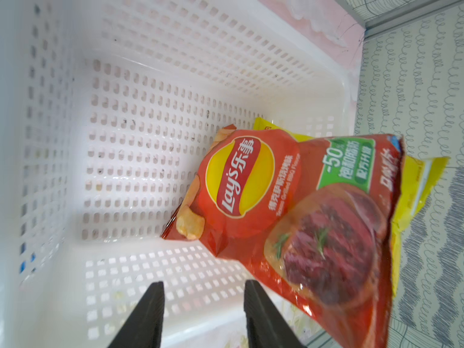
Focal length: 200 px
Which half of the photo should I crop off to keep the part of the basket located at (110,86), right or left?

Right.

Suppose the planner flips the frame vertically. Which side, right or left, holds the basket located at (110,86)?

Left.

